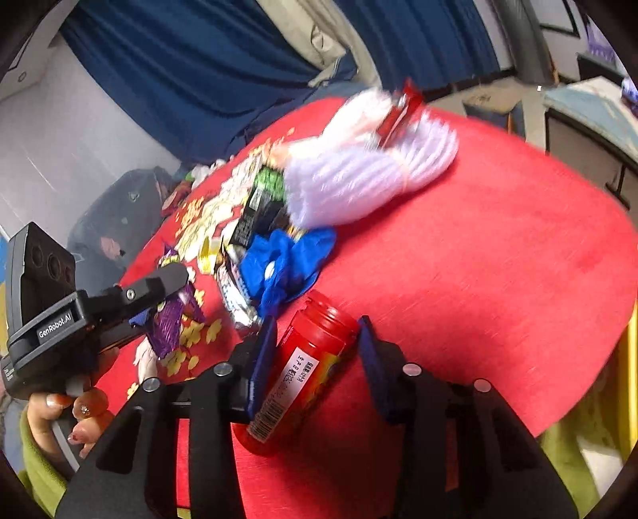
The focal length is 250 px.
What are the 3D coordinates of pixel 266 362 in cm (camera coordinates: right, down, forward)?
(-2.1, 4.0, 9.2)

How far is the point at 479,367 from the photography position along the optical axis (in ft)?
0.294

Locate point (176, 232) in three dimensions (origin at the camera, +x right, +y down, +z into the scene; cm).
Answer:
(-32.1, -6.8, 49.0)

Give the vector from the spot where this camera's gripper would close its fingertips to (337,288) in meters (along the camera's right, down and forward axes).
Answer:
(0.012, -0.019, 0.033)

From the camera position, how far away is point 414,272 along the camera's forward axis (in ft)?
0.455

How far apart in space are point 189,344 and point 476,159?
0.320m

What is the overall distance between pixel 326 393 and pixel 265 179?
162 mm

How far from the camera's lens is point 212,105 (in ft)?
4.076

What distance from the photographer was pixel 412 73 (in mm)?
1280

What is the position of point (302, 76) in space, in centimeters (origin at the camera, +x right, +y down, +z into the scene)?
(-9.5, -122.3, 127.1)

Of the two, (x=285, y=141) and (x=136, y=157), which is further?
(x=136, y=157)

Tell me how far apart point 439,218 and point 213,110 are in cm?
167.0

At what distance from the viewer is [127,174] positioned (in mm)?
1359

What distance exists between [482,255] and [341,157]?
10.3cm

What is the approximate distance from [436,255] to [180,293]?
0.169 meters

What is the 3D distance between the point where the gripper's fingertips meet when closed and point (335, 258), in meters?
0.065

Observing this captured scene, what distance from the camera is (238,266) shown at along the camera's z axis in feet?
0.611

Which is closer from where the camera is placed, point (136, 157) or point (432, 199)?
point (432, 199)

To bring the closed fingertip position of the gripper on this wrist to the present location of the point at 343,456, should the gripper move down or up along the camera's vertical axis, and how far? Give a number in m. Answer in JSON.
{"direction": "down", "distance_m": 0.062}

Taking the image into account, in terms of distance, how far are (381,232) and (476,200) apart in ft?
0.249

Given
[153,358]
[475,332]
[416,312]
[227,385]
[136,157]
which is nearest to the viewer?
[227,385]

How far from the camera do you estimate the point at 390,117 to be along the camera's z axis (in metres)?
0.144

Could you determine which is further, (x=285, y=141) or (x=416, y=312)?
(x=285, y=141)

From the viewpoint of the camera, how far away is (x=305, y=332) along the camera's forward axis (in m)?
0.105

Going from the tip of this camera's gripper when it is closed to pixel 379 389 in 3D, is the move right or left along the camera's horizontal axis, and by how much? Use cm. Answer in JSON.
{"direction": "right", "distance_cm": 2.1}

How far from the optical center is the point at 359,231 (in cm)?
18.4

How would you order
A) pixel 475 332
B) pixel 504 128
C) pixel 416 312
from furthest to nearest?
pixel 504 128 → pixel 416 312 → pixel 475 332
